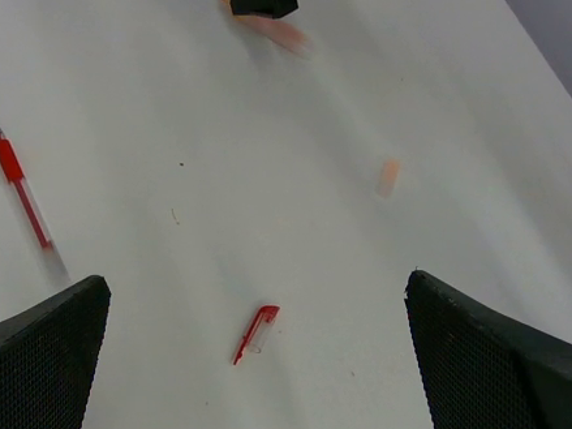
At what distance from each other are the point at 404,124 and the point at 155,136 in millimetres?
253

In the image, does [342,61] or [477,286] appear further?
[342,61]

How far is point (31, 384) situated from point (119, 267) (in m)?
0.23

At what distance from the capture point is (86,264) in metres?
0.32

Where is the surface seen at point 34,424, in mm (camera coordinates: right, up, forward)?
(-51, -42, 99)

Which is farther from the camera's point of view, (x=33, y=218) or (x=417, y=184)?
(x=417, y=184)

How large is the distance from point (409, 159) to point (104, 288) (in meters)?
0.39

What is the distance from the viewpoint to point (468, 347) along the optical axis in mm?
106

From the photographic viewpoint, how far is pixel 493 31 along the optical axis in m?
0.69

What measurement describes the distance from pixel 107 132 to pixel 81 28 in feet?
0.34

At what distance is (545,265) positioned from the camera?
0.50 meters

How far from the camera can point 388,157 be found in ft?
1.58

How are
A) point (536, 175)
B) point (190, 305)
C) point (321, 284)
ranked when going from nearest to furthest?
1. point (190, 305)
2. point (321, 284)
3. point (536, 175)

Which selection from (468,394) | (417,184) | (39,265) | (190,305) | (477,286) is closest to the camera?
(468,394)

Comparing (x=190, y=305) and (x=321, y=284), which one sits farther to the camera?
(x=321, y=284)

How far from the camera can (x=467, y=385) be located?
107 millimetres

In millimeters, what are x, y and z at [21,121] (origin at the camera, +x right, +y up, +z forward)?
(-182, 64, 342)

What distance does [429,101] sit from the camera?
21.59 inches

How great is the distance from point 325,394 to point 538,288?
25.4 cm

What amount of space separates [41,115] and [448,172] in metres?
0.37

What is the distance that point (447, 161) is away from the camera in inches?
20.21

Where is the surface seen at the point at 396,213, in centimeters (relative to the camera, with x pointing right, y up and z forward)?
(9.6, 0.1, 45.0)

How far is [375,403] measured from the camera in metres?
0.35
